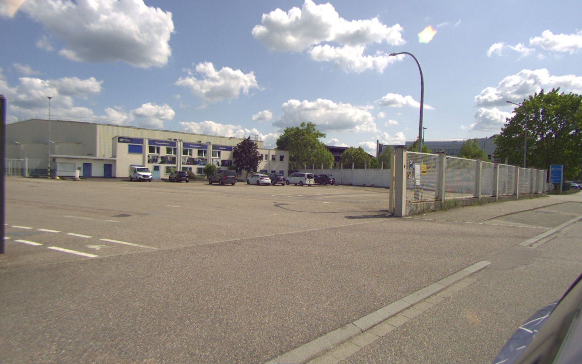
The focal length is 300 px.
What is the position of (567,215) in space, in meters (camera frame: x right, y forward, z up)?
(12.60, 13.52, -1.60)

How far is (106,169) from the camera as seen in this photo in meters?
44.9

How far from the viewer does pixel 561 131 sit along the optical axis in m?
34.3

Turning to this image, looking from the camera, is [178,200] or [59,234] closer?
[59,234]

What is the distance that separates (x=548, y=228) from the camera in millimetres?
9533

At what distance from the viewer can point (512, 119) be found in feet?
131

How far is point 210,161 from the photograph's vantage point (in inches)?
2102

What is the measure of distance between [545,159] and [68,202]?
45.8 m

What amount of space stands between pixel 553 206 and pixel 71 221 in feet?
76.8

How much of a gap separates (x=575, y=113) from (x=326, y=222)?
4150 centimetres

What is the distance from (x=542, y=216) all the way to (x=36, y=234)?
17229mm

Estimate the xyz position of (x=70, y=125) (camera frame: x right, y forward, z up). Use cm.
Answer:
(-4109, 5699, 969)

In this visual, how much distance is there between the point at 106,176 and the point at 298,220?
44.6 meters

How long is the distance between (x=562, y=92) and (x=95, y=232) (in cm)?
4944

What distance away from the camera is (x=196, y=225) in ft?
27.0

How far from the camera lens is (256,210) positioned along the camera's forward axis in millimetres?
12192

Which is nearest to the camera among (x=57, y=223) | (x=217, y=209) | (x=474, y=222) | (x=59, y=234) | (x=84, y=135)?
(x=59, y=234)

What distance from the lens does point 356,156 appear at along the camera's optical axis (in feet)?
216

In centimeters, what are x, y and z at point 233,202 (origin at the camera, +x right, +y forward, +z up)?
(-266, 1501, -113)

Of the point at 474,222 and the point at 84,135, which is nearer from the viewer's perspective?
the point at 474,222

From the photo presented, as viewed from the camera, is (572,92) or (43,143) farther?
(43,143)

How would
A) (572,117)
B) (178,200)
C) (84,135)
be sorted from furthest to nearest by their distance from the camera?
(84,135) > (572,117) > (178,200)

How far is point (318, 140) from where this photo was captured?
2346 inches
